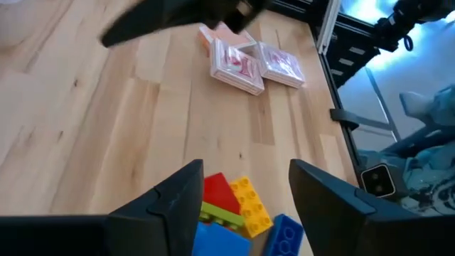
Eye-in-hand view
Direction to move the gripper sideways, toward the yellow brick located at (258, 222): right.
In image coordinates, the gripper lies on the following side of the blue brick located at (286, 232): left.
